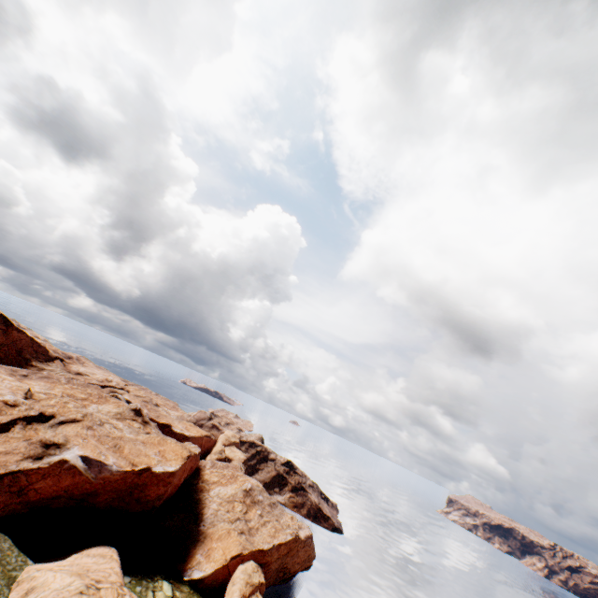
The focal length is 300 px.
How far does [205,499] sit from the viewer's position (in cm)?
5312

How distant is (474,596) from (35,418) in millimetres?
107167

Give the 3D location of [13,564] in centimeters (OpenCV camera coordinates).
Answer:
(-2238, 2084, 2344)

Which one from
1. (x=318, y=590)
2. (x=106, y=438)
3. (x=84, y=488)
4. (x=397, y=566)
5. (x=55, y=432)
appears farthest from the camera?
(x=397, y=566)

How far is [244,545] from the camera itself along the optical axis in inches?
1624

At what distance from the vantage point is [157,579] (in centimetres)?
3297

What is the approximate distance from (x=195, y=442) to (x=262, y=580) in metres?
40.2

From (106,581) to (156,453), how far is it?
2074cm

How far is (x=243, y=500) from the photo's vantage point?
53875 millimetres

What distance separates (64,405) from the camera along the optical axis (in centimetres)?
4241

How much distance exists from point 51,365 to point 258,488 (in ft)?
181

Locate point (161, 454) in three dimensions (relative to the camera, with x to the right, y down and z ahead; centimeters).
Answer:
(-2037, 2299, 4419)

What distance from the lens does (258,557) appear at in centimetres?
4144

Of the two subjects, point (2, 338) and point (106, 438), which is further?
point (2, 338)

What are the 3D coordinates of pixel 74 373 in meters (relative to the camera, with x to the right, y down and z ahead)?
(-55.99, 18.51, 74.50)

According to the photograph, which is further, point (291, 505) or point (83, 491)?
point (291, 505)

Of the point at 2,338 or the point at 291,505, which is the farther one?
the point at 291,505

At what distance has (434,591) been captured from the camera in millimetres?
69188

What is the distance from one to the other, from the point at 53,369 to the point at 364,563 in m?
83.2

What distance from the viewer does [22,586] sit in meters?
21.9

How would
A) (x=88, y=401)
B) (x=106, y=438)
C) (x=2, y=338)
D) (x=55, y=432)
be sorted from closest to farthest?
(x=55, y=432)
(x=106, y=438)
(x=88, y=401)
(x=2, y=338)

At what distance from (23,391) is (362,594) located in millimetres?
66283

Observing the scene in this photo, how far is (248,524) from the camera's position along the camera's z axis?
4822 centimetres
